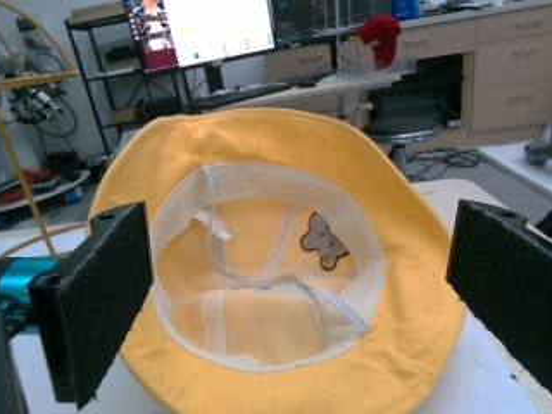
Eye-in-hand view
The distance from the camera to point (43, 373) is 23 cm.
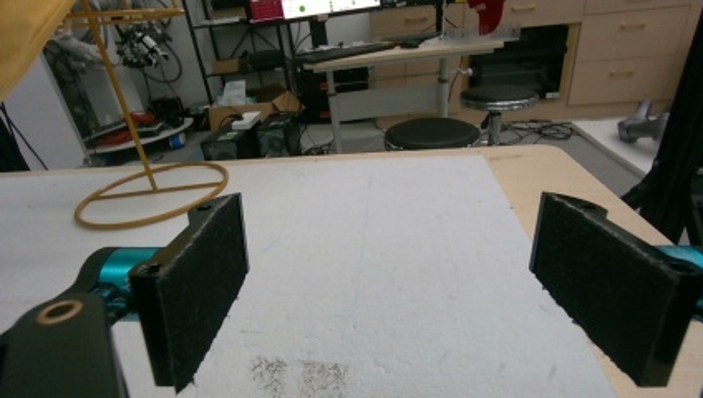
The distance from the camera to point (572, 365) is 17 cm.
